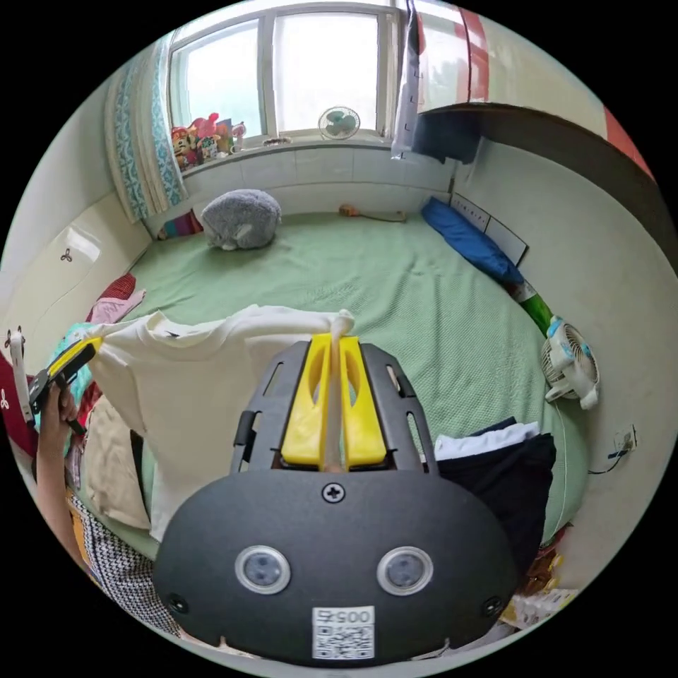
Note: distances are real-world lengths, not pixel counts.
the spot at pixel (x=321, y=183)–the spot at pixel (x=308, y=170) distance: 104mm
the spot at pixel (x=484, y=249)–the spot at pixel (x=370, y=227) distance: 522mm
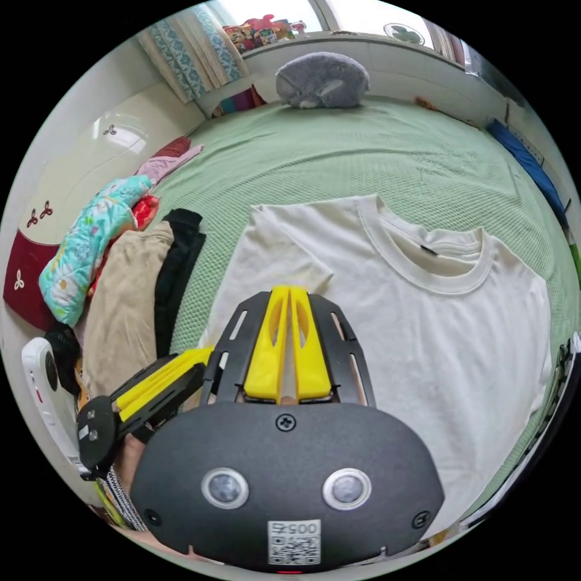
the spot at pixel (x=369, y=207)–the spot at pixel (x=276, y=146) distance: 305mm
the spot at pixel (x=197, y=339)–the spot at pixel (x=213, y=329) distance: 30mm
